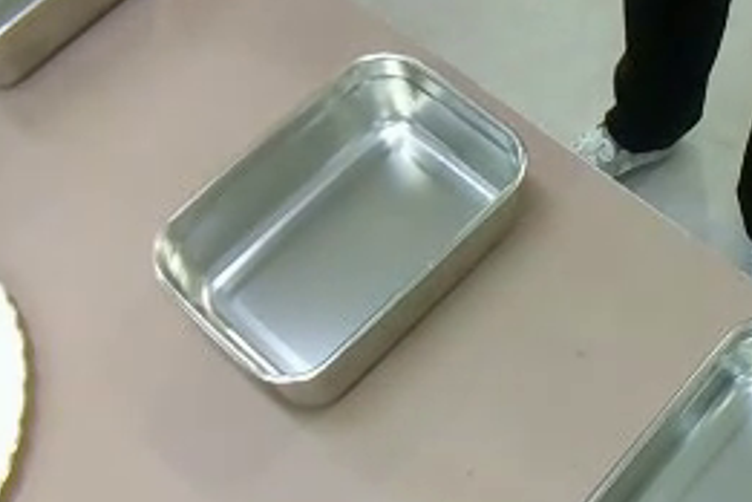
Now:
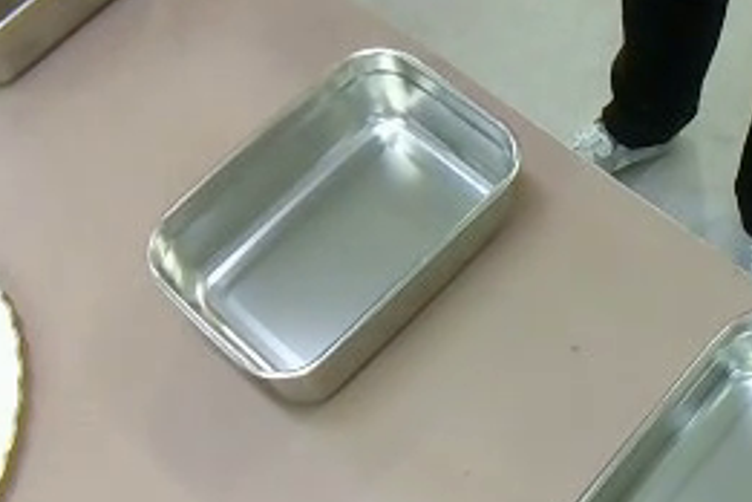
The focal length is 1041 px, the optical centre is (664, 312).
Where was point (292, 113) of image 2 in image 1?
[298, 117]
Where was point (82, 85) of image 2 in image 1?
[87, 87]
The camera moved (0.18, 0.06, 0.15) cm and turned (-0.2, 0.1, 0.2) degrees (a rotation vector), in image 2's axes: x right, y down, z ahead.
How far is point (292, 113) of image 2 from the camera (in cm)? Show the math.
In image 1: (298, 117)
Lens distortion: too large to triangulate
Estimated depth ≈ 54.4 cm
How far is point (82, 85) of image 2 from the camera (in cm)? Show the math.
In image 1: (87, 87)
Lens distortion: too large to triangulate
Estimated depth ≈ 60.4 cm
